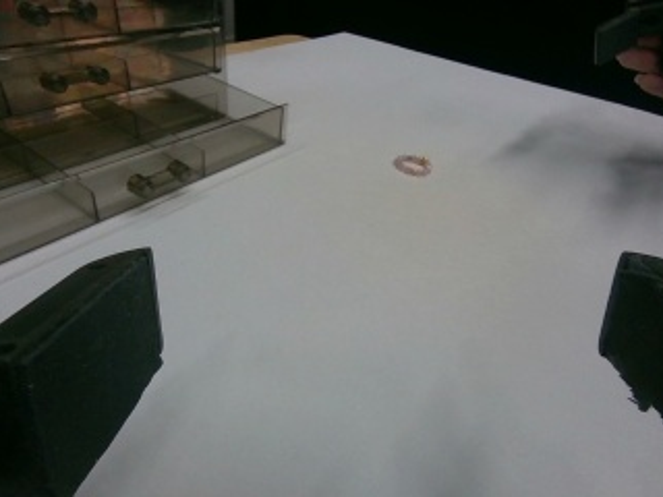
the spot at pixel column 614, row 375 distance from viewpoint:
18.7 centimetres
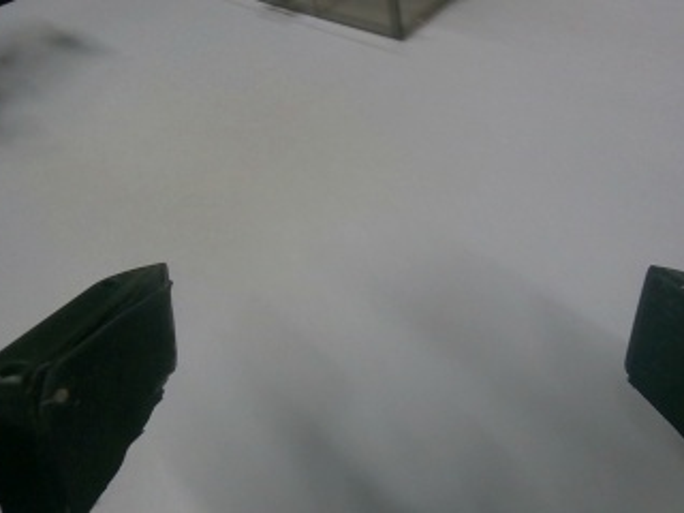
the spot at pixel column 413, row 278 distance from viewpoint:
17.1 centimetres
